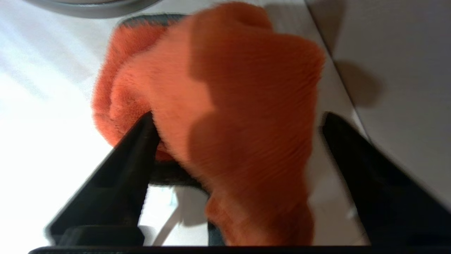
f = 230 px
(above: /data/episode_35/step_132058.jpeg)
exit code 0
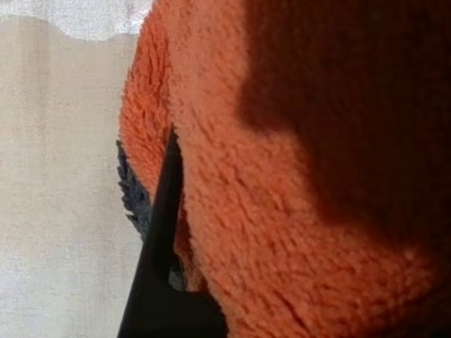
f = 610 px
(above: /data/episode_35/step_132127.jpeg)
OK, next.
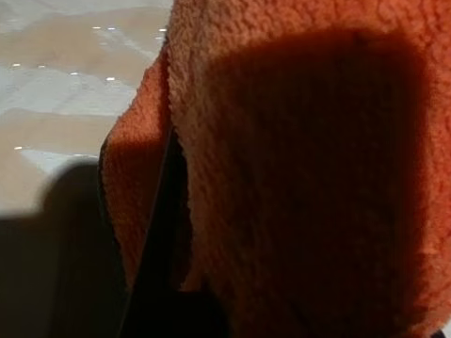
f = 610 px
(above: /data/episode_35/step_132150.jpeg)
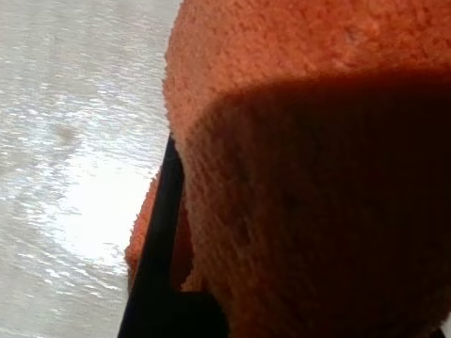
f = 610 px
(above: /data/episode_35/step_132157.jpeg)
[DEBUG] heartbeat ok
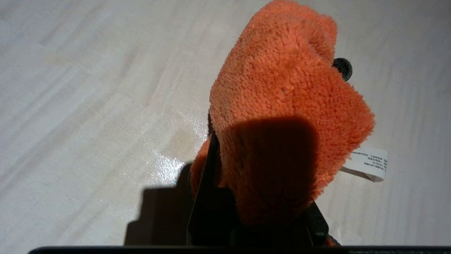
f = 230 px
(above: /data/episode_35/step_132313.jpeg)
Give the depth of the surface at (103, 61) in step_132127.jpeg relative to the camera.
roughly 0.143 m
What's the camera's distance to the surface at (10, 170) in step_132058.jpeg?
roughly 0.140 m
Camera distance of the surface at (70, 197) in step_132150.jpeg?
roughly 0.121 m
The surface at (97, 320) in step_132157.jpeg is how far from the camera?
roughly 0.125 m
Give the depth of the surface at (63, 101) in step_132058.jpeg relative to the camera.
roughly 0.137 m
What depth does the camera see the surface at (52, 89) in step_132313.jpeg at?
roughly 0.113 m
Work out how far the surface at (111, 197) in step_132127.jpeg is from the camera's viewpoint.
roughly 0.153 m
